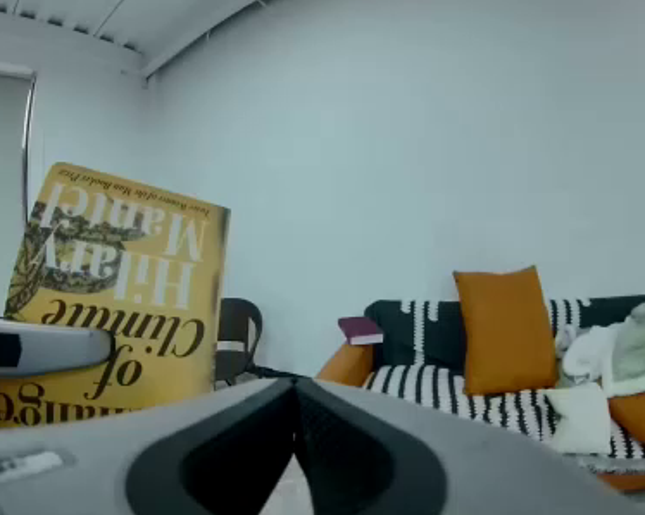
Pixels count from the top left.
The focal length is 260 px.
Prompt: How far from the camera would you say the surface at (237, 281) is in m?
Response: Maybe 1.73 m.

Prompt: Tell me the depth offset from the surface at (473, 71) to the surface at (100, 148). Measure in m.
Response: The surface at (100, 148) is 0.57 m farther back.

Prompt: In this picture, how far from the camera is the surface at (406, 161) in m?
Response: It's about 1.20 m away.

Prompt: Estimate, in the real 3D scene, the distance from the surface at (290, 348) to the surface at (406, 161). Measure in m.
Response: About 1.28 m.

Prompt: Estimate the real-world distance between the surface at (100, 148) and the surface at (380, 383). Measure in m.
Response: Roughly 2.51 m.

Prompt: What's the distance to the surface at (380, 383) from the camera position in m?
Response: 1.07 m.

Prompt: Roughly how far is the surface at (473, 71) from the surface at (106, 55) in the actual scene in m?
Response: It comes to 2.64 m.

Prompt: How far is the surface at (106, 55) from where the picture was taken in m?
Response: 1.39 m, roughly.

